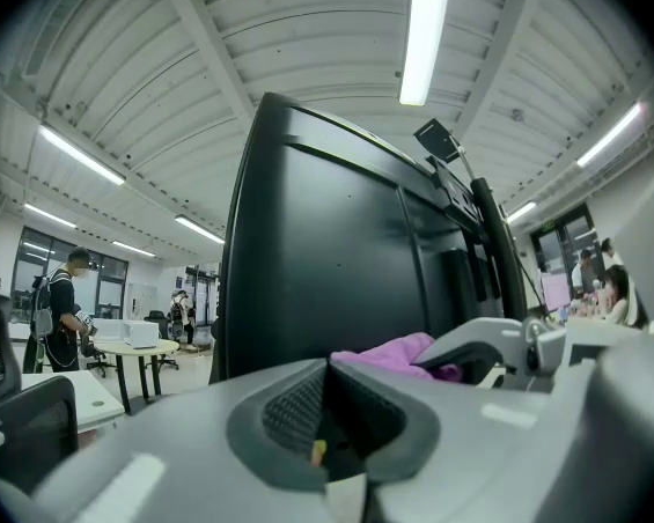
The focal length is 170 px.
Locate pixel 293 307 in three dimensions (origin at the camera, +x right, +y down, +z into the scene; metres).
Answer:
(-0.034, 0.047, 0.172)

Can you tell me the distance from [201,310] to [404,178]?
18.010ft

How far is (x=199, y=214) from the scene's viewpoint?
8.969 feet

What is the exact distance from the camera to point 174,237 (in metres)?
3.249

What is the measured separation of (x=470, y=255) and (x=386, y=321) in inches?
12.75

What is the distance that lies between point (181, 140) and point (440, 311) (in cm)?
250.6

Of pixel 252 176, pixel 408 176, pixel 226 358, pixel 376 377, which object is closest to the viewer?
pixel 376 377

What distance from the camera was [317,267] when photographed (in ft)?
0.648

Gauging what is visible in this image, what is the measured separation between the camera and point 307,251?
0.649 ft

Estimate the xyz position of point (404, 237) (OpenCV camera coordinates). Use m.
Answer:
(0.136, -0.043, 0.294)

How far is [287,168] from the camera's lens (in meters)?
0.224

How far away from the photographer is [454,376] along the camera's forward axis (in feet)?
0.478

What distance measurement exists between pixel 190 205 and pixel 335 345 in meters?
3.404

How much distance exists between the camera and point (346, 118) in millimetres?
1429

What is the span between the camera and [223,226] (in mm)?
3228

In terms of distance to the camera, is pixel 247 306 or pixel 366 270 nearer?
pixel 247 306

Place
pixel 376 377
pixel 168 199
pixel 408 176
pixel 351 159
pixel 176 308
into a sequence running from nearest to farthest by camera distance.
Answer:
pixel 376 377 < pixel 351 159 < pixel 408 176 < pixel 168 199 < pixel 176 308

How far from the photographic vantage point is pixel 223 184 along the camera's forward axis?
2.140 metres

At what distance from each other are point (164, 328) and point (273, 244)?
413.3 cm

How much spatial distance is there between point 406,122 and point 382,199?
6.051 feet

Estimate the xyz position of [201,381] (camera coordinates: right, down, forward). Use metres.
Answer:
(-2.191, 2.082, 2.255)

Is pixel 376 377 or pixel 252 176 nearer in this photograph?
pixel 376 377

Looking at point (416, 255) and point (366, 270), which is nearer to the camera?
point (366, 270)
